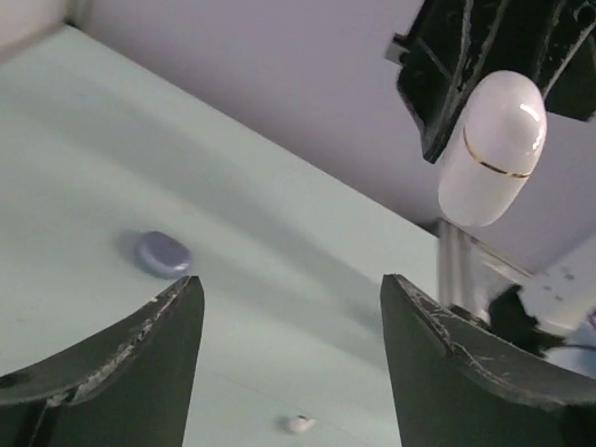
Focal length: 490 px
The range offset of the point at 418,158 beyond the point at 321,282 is 0.19 m.
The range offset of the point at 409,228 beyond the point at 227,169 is 0.13 m.
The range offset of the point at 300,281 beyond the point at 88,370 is 0.57 m.
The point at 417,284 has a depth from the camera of 0.77 m.
